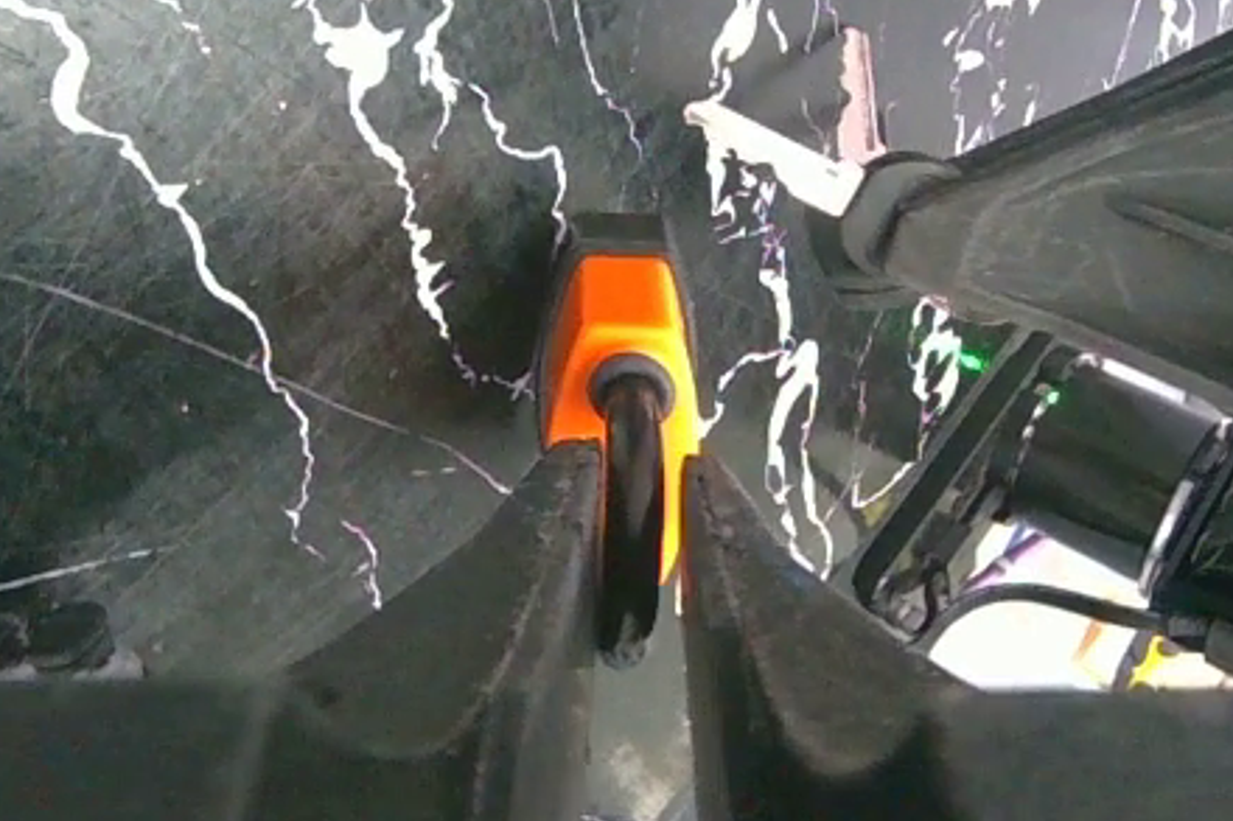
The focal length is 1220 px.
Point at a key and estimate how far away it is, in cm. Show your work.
Position in the image: (769, 155)
Endpoints: (687, 121), (854, 195)
Apparent size = √((854 - 687)² + (195 - 121)²) = 183 px
True size ≈ 3.1 cm
Depth = focal length · true size / apparent size = 1220 · 3.1 / 183 = 20.7 cm
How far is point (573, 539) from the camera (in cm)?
10.9
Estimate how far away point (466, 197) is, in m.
0.171
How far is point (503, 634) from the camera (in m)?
0.087
